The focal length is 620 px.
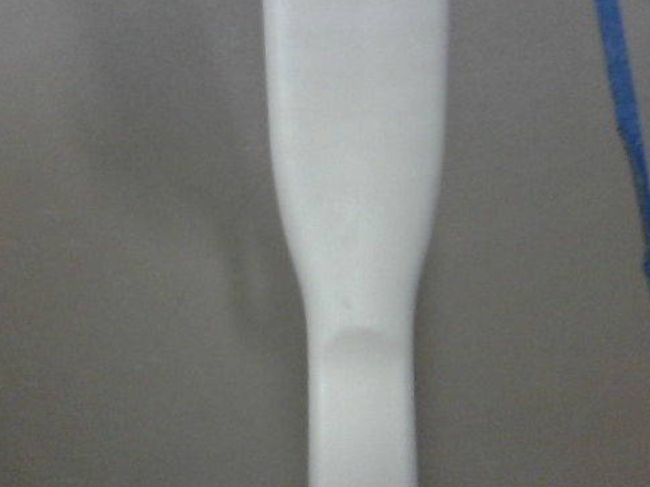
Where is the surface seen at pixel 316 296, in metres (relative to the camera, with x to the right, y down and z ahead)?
(-0.002, 0.011, 0.127)

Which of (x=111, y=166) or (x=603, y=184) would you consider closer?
(x=603, y=184)

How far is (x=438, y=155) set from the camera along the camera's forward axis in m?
0.13

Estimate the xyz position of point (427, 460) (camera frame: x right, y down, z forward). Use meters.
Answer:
(0.053, 0.112, 0.322)

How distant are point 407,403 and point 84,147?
25.1 centimetres

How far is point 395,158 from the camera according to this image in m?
0.12

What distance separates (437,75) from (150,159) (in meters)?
0.22

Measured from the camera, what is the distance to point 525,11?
27.8 centimetres

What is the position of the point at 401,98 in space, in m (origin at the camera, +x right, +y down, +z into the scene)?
(0.015, -0.029, 0.124)

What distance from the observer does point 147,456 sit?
346 mm

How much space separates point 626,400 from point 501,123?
0.15 metres

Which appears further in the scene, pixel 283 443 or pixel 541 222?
pixel 283 443

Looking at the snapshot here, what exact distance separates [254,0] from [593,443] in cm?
27.1

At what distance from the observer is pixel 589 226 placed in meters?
0.29

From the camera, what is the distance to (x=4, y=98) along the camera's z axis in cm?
31.9

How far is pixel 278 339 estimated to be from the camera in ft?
1.06

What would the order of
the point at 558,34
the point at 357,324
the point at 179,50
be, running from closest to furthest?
the point at 357,324, the point at 558,34, the point at 179,50

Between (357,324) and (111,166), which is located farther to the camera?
(111,166)

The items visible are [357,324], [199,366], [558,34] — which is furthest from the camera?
[199,366]

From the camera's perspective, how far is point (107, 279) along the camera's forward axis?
1.079ft

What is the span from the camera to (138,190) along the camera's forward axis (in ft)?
1.04

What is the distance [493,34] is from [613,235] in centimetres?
10.8

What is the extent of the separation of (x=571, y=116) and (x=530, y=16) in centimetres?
4.9
